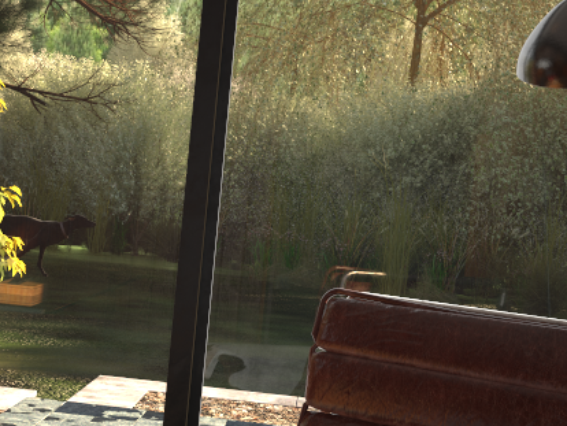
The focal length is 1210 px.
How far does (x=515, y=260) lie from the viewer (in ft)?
9.48

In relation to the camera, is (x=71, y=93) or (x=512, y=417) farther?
(x=71, y=93)

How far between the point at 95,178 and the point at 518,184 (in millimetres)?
1001

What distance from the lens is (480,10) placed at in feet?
9.47

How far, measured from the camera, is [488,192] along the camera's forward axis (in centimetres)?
289

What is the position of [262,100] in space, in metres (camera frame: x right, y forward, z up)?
(-0.05, 2.91, 0.27)

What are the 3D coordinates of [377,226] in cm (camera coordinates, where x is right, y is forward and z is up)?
(22, 290, -3)

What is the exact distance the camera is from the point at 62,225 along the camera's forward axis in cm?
289

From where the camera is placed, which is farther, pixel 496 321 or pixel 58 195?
pixel 58 195

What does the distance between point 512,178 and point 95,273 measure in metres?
1.01

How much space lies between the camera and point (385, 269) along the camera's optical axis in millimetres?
2903

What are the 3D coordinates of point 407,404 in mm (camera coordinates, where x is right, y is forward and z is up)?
(232, 2315, -360)

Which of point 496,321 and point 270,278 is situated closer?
point 496,321

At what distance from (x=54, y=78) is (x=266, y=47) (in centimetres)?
52

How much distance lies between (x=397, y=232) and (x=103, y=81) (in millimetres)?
788

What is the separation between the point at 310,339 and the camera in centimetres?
291

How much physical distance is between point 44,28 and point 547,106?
121 centimetres

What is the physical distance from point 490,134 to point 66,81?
1017mm

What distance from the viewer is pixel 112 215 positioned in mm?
2881

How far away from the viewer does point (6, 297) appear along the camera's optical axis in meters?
2.89

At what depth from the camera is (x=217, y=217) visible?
2.91m
